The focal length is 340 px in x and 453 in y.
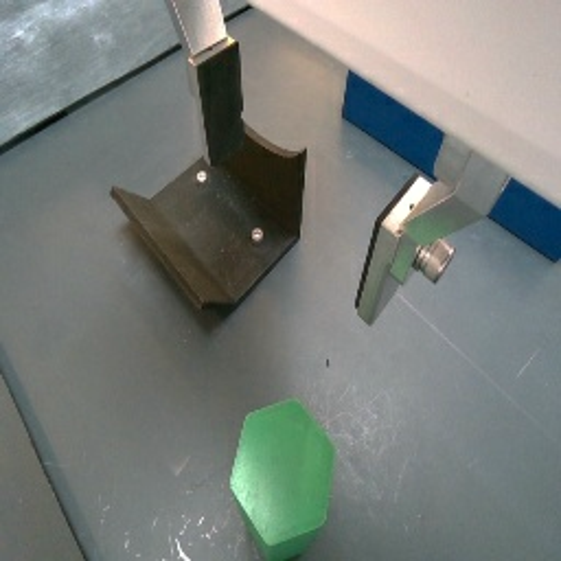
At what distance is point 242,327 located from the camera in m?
0.27

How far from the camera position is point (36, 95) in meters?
0.36

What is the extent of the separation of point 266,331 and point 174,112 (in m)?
0.23

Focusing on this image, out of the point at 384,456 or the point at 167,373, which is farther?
the point at 167,373

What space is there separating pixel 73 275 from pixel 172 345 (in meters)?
0.10

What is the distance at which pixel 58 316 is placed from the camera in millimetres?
270

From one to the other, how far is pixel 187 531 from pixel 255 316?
11.9cm

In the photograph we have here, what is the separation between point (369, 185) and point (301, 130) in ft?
0.29

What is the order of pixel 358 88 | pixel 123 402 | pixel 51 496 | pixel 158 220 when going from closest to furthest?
1. pixel 51 496
2. pixel 123 402
3. pixel 158 220
4. pixel 358 88

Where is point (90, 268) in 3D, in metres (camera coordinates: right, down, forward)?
(-0.156, -0.008, 0.289)

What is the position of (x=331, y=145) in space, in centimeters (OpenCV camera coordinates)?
(6.1, -10.6, 35.8)

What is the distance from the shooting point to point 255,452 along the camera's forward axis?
13.0 cm

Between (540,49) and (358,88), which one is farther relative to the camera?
(358,88)

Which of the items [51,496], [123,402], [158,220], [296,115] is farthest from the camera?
[296,115]

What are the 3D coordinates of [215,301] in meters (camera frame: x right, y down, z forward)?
(-0.042, 0.011, 0.246)

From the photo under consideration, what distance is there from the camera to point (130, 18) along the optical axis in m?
0.40

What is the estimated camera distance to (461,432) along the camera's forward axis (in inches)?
9.13

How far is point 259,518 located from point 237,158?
0.24 meters

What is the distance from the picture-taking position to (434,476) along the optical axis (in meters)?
0.22

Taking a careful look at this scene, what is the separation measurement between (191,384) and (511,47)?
23.1cm

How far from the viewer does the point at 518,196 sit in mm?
288

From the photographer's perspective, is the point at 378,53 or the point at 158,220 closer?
the point at 378,53

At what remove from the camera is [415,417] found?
0.24 m
